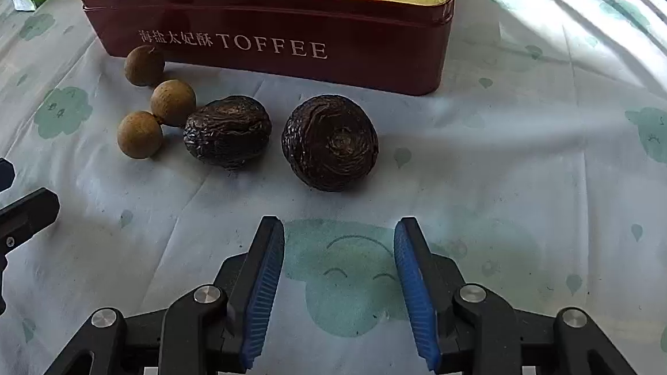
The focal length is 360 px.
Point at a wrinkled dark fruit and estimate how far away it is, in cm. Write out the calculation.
Pixel: (328, 136)
Edges: (305, 101), (353, 182)
Size in pixels = √((353 - 305)² + (182 - 101)²) = 94 px
True size ≈ 3.6 cm
Depth = focal length · true size / size in pixels = 360 · 3.6 / 94 = 13.8 cm
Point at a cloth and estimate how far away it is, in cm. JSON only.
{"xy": [600, 154], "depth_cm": 14.4}
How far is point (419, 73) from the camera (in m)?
0.16
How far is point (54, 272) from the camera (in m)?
0.12
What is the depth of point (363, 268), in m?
0.12
